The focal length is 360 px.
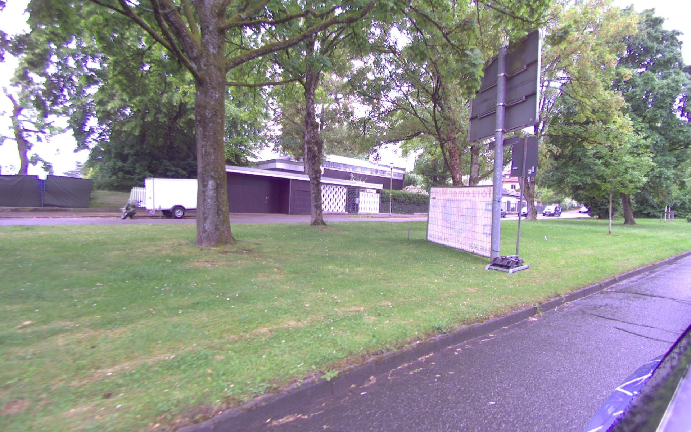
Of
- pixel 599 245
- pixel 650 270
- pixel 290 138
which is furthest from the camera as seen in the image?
pixel 290 138

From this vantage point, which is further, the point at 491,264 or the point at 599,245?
the point at 599,245

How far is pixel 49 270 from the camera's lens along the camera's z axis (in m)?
5.62

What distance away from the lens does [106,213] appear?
66.0 ft

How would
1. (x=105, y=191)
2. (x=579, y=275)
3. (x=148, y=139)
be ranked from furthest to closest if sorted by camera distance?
(x=148, y=139) → (x=105, y=191) → (x=579, y=275)

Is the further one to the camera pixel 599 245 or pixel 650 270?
pixel 599 245

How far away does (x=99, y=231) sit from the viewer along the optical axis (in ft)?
32.8

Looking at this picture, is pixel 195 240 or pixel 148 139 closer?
pixel 195 240

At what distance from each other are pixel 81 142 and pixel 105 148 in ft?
5.68

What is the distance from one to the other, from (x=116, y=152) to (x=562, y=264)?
2711cm

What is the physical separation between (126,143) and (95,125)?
201cm

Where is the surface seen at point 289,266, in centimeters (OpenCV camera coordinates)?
(-99, 101, 683)

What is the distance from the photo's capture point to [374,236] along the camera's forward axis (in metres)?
12.2

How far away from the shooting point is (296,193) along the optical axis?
100ft

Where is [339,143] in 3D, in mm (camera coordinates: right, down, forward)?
(-80, -5902, 32073)

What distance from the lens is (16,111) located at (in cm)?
3253

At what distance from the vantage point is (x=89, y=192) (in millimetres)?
20477

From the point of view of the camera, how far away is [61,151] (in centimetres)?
3453

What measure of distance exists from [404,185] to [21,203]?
41.0 metres

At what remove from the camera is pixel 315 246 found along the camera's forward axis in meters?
9.44

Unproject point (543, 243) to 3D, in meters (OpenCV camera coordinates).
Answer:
(6.89, 1.04, 12.14)

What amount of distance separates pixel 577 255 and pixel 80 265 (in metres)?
11.8

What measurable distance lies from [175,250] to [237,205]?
2208 cm
